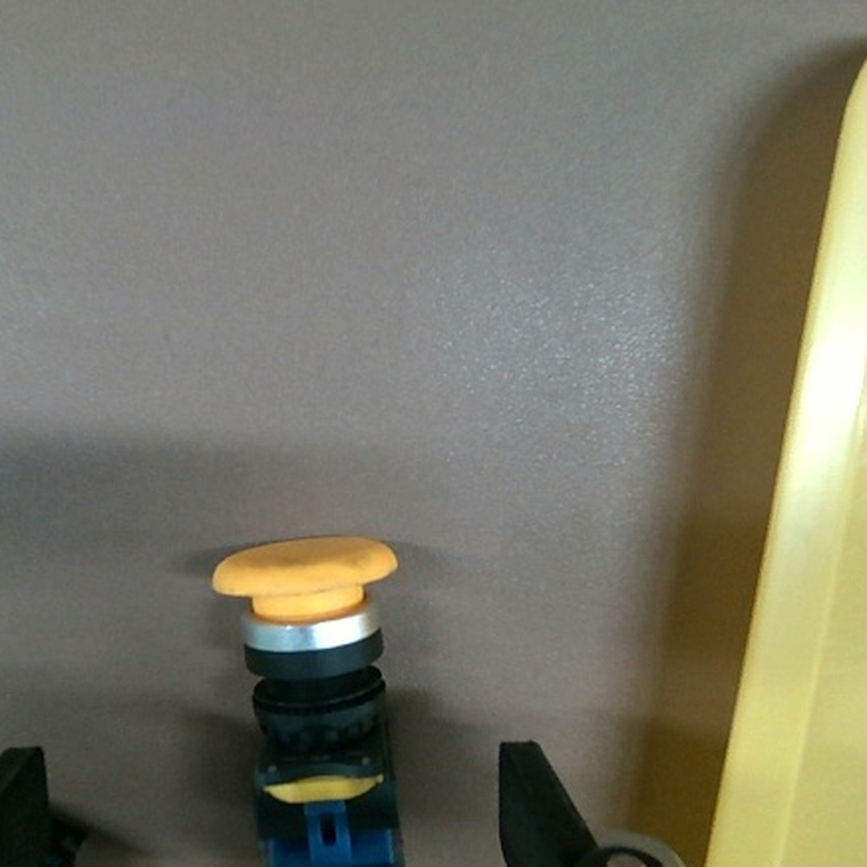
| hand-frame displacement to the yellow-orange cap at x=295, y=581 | right 0.005 m, then up 0.042 m, then back 0.012 m |
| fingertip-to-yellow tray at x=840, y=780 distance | 0.133 m |
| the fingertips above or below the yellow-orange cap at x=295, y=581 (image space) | below |
